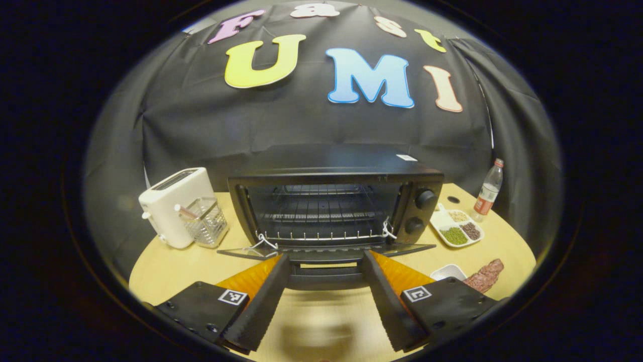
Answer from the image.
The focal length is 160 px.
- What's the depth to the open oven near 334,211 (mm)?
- Approximately 373 millimeters.
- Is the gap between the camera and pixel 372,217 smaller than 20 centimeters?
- Nope.
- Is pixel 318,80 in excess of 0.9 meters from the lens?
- Nope.
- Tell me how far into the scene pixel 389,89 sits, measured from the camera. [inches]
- Its depth is about 19 inches.
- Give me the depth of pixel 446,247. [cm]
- Around 27 centimeters.
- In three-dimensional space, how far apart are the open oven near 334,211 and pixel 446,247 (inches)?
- Roughly 12 inches in a straight line.
